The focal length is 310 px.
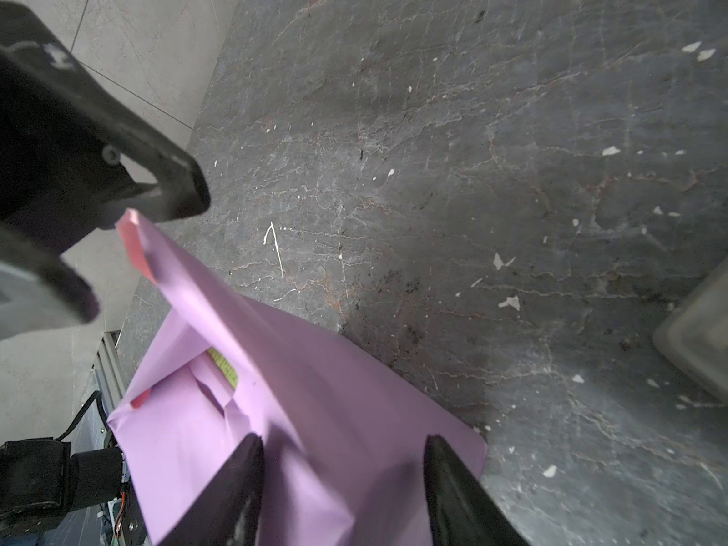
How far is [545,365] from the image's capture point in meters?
0.167

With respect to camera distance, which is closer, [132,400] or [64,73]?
[64,73]

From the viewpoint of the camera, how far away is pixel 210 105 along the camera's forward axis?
515 mm

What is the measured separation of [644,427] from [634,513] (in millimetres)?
34

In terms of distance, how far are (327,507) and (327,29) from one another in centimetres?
42.1

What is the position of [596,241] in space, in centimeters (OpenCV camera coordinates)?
(12.0, -1.5, 16.6)

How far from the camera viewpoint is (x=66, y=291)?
0.059 metres

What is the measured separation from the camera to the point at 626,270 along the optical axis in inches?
6.18

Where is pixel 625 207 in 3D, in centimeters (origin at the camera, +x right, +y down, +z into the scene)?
(13.1, -3.1, 16.2)

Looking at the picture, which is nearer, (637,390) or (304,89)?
(637,390)

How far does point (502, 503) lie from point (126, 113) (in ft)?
0.743

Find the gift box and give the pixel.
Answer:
[222, 366]

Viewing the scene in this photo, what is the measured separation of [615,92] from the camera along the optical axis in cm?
17.5

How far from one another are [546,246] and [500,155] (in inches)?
2.54

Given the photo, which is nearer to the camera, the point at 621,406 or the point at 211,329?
the point at 211,329

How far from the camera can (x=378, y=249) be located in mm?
246

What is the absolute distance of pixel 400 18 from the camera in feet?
0.932

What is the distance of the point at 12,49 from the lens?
0.272 ft
